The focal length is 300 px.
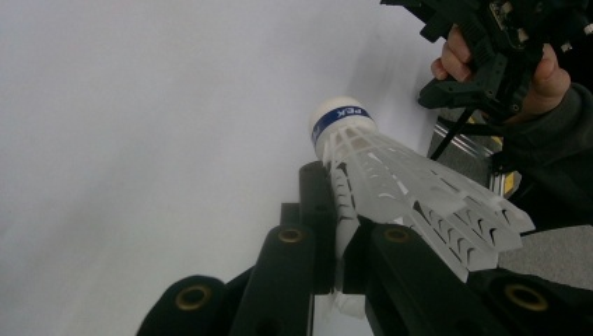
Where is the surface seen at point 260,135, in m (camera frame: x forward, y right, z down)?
(0.273, -0.032, -0.030)

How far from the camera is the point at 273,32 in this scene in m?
0.317

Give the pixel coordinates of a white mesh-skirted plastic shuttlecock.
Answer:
(392, 184)

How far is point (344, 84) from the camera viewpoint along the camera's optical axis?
327mm

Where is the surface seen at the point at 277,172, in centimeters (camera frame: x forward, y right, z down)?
(26.6, -1.7, 0.4)

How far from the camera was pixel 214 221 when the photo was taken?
23.4 cm

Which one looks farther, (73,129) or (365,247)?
(73,129)

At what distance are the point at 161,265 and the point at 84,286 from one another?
4.6 cm

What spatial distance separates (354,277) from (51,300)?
0.664 ft

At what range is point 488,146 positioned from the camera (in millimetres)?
1399

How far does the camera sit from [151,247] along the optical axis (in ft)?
0.697

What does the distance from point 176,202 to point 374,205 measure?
18.0 cm

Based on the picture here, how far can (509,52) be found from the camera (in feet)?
0.782

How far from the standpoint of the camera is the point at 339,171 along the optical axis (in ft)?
0.318

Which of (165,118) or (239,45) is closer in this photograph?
(165,118)

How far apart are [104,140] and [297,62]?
0.192 m

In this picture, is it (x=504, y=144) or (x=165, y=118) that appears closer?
(x=165, y=118)

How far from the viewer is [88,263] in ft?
0.644
